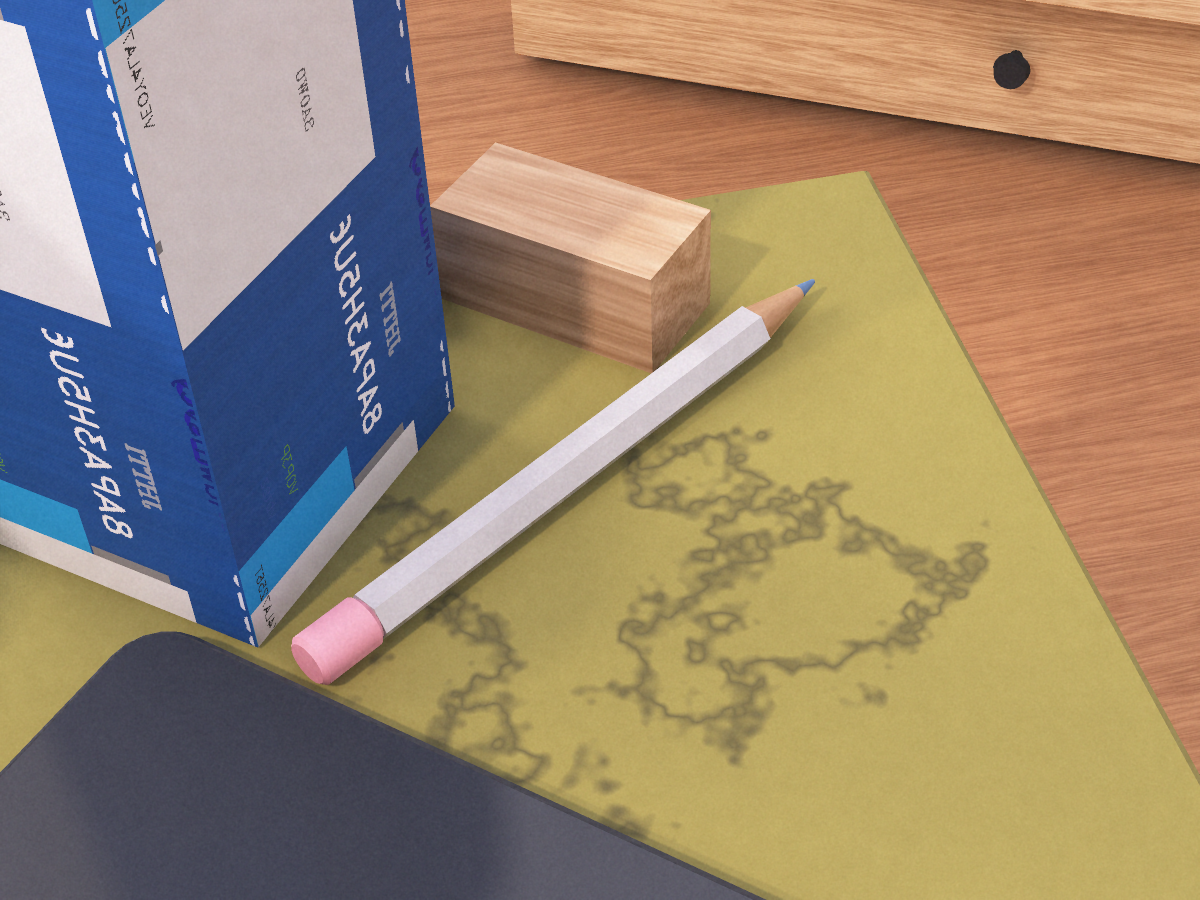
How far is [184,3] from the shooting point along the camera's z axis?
0.881 feet

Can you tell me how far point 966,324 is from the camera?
1322mm

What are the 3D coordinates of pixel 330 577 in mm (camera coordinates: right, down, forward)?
(-52, 25, 358)

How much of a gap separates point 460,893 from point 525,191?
165mm

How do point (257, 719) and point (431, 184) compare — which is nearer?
point (257, 719)

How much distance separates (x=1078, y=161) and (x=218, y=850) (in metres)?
1.267

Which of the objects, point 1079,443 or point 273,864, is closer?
point 273,864

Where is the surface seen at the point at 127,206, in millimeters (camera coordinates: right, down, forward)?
(-70, -36, 276)

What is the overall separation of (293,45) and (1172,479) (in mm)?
1005

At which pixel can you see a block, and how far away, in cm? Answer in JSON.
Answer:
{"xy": [573, 255], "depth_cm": 38.6}

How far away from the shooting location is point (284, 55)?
0.969ft

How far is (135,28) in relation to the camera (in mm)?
260

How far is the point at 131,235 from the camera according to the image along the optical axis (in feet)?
0.920

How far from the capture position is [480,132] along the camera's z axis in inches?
59.63

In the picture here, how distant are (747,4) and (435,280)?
1.146 meters

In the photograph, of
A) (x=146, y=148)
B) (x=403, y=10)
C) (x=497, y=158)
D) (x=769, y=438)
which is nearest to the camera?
(x=146, y=148)

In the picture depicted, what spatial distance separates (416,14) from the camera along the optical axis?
5.409 feet

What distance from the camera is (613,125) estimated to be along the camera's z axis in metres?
1.515
